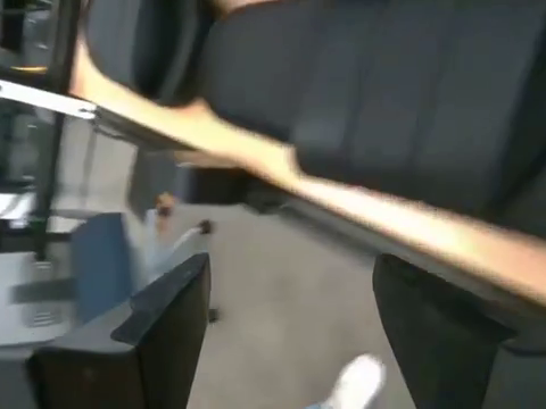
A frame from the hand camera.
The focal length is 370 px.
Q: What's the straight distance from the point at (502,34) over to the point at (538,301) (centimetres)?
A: Approximately 10.4cm.
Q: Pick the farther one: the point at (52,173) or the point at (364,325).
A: It's the point at (364,325).
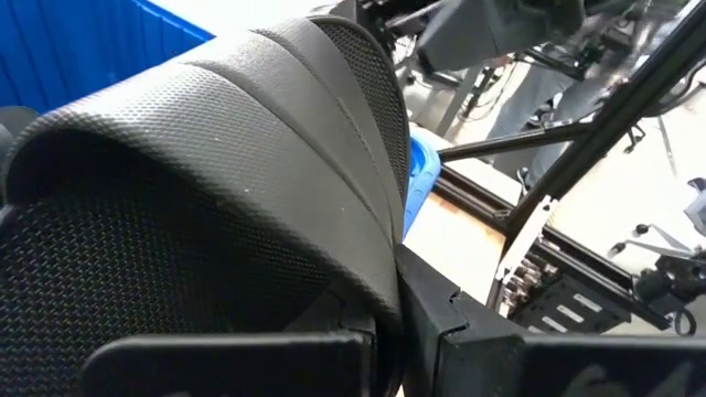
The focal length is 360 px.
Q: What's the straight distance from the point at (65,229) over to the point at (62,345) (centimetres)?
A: Approximately 2.9cm.
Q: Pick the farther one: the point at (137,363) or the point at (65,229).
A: It's the point at (65,229).
